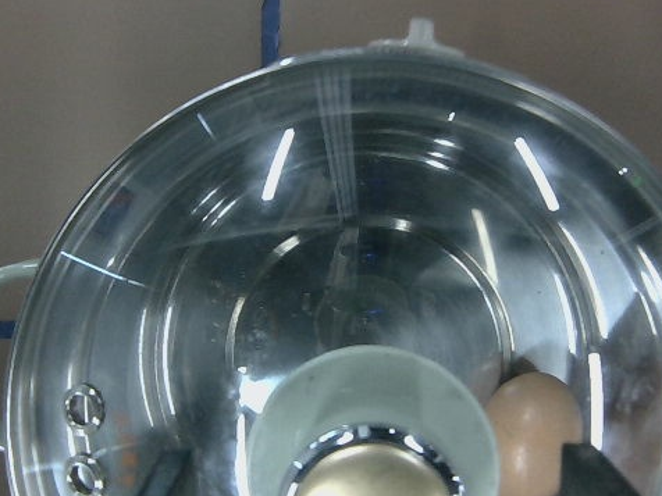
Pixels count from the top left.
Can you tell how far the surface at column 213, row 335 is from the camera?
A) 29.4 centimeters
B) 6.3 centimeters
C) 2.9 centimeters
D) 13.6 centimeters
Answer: A
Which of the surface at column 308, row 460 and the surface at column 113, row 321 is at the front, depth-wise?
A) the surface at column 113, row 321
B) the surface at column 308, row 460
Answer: B
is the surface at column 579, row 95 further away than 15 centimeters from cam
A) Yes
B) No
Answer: A
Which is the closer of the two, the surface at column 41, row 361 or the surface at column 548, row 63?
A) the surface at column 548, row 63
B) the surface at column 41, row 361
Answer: B
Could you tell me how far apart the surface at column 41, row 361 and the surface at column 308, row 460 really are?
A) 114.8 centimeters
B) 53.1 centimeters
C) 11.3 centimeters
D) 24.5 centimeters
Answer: C
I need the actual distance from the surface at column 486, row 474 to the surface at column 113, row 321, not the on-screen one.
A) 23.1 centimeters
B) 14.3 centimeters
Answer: B
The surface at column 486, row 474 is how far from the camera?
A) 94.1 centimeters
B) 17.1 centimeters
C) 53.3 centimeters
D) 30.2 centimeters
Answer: B
